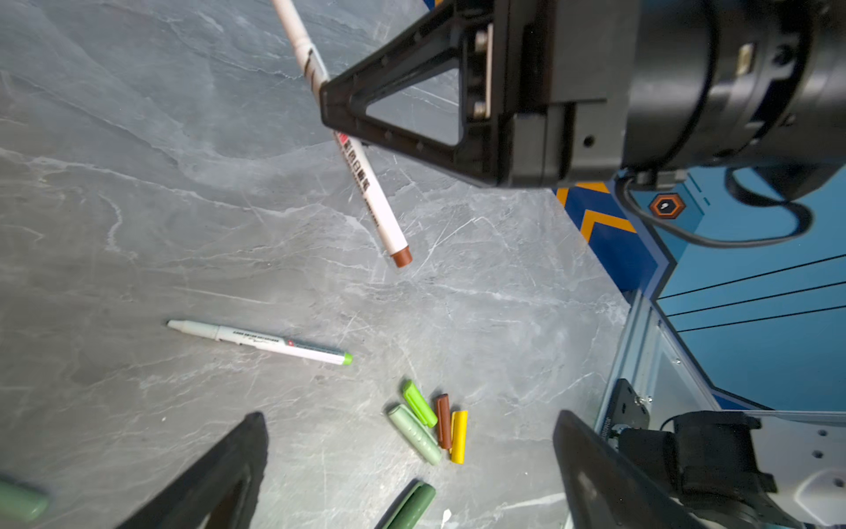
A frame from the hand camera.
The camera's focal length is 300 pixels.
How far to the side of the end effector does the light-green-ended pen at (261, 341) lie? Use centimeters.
11.2 centimeters left.
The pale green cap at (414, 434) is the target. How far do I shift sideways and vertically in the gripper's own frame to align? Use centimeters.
0.1 centimeters right and 15.3 centimeters down.
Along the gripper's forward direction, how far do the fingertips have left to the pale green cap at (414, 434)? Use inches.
Roughly 4.0 inches.
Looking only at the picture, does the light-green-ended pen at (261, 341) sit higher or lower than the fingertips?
Higher.
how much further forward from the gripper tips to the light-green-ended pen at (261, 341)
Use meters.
Roughly 0.107 meters.
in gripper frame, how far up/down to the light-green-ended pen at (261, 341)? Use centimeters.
6.1 centimeters down.
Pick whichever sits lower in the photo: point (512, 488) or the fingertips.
Point (512, 488).
